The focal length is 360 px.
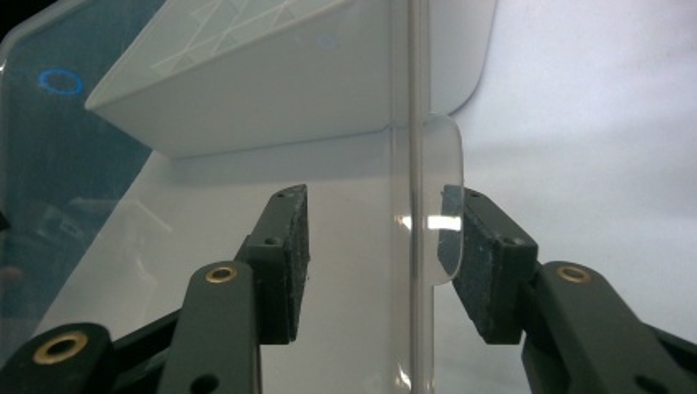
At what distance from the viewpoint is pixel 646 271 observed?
105 mm

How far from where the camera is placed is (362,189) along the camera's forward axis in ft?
0.604

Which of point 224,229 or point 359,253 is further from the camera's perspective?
point 224,229

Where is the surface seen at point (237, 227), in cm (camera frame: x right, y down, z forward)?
(-7.0, 1.9, 22.6)

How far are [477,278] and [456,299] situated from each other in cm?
4.4

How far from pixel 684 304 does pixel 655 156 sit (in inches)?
2.01

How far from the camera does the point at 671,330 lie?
0.096 metres

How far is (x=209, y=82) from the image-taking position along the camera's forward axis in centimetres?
19.9

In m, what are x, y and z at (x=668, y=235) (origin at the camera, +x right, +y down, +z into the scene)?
(0.097, 0.012, 0.107)

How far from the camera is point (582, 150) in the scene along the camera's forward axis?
0.445 feet

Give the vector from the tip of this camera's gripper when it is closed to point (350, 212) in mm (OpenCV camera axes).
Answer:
(-7, 1, 67)

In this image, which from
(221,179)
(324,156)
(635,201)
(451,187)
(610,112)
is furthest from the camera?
(221,179)

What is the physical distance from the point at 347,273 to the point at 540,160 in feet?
0.306

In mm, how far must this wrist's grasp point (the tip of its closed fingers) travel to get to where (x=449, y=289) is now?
37

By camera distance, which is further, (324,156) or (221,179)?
(221,179)

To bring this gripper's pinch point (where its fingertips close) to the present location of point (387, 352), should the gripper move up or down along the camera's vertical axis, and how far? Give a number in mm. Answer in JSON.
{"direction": "down", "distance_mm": 43}

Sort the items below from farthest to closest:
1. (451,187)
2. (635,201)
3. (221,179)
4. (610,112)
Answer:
(221,179) → (610,112) → (635,201) → (451,187)

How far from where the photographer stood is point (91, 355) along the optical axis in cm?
5.2

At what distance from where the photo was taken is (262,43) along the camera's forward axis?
0.528 ft

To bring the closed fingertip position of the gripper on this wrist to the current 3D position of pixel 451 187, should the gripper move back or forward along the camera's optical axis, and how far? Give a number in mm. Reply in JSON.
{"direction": "back", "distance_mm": 22}

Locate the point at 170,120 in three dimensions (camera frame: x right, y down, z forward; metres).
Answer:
(-0.127, -0.054, 0.254)

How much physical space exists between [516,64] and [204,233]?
21.4cm

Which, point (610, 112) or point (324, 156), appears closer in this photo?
point (610, 112)

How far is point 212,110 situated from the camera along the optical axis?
0.741 feet

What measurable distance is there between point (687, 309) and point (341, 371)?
109mm

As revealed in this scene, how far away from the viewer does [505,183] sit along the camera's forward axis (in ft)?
0.477

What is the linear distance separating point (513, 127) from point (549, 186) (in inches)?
1.40
